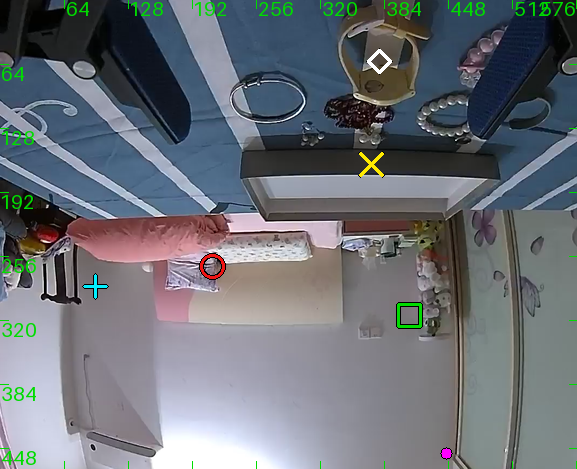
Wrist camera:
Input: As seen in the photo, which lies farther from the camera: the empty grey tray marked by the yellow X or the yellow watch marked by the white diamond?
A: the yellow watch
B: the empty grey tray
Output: B
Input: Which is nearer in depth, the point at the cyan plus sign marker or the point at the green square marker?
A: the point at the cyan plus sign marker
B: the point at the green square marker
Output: B
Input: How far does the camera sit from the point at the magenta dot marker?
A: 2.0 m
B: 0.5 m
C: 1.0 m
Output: A
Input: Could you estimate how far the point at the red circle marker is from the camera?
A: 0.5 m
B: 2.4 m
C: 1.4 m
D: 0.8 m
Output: B
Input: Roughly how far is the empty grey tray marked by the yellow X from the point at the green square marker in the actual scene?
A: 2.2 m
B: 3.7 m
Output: A
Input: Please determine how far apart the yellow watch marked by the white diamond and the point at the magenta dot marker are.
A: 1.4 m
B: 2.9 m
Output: B
